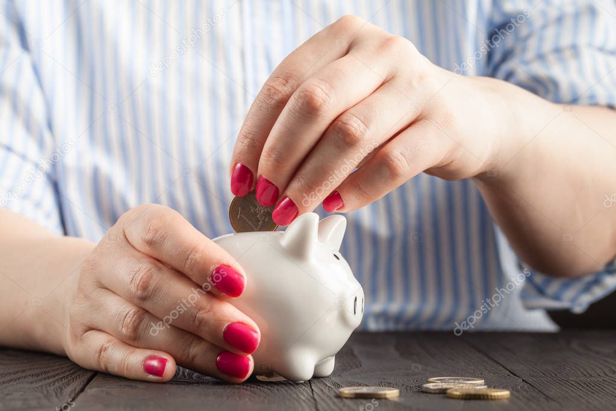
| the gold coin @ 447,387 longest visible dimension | 2.5 cm. |
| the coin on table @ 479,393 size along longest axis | 2.3 cm. |
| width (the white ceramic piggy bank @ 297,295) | 6.2 cm. |
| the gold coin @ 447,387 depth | 36.3 cm. |
